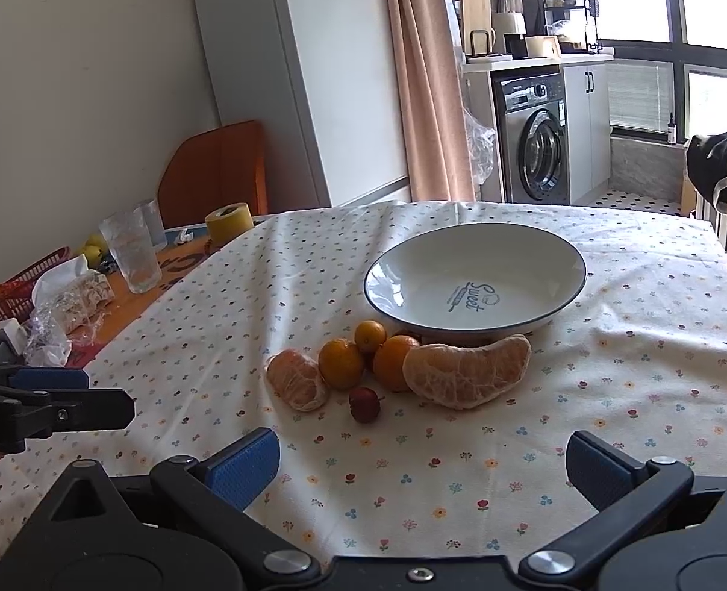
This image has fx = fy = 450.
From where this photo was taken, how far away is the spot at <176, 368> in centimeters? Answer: 43.6 centimetres
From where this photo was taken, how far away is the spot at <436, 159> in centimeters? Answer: 139.6 centimetres
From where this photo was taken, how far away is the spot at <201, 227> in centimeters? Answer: 87.5 centimetres
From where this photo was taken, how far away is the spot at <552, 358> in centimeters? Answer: 32.8 centimetres
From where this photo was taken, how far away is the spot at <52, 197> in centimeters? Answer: 113.5 centimetres
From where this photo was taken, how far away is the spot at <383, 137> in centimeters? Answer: 131.6 centimetres
